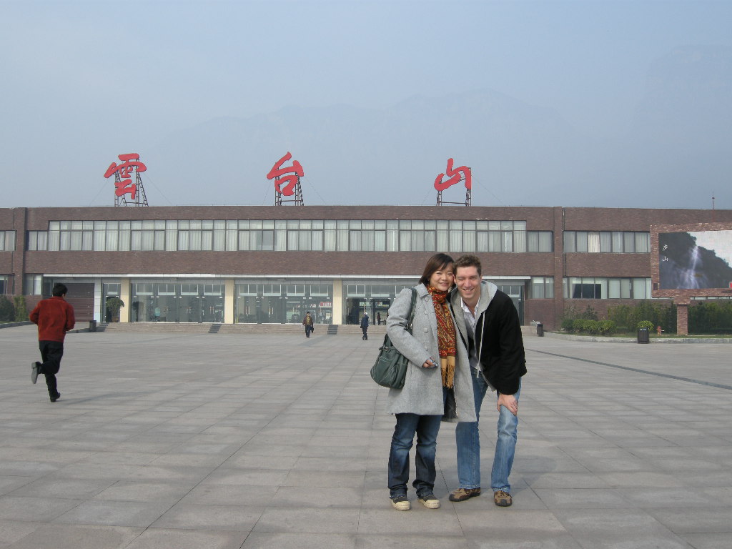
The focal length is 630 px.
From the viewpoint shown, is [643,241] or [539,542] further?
[643,241]

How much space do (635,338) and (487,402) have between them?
2458 cm

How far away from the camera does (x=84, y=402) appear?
9227 millimetres

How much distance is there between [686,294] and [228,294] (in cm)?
3150

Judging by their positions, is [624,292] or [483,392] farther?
[624,292]

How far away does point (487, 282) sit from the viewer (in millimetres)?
4719

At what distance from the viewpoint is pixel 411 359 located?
13.7 ft

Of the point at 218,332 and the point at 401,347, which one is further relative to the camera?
the point at 218,332

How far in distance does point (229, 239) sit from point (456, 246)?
17.2 metres

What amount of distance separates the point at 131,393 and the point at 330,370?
5.79 metres

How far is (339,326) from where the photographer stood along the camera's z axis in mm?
46594

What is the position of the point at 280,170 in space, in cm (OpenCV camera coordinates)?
(-652, -794, 4844)

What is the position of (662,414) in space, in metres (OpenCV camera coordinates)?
(4.01, 1.89, 8.59)

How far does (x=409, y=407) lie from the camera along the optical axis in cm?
421

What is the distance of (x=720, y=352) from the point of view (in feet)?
77.0

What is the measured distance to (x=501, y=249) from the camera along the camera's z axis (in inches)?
1859

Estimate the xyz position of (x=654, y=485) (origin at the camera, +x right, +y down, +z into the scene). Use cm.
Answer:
(230, 168, 505)

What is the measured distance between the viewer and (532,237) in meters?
47.3

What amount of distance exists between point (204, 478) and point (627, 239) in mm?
46715

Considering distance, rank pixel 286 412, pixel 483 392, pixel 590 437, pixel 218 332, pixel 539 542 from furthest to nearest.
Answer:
pixel 218 332
pixel 286 412
pixel 590 437
pixel 483 392
pixel 539 542

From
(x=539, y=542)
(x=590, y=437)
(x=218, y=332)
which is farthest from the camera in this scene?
(x=218, y=332)

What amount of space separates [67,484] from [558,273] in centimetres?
4483

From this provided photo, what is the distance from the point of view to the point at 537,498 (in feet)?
15.4
